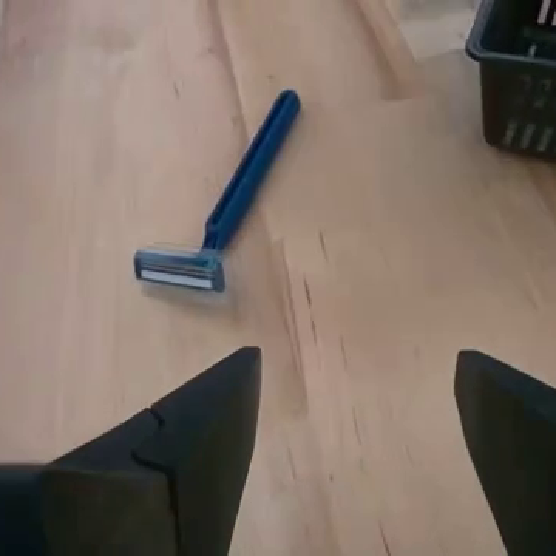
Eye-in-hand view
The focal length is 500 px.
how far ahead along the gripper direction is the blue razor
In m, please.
Approximately 0.082 metres
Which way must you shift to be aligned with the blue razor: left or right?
Left
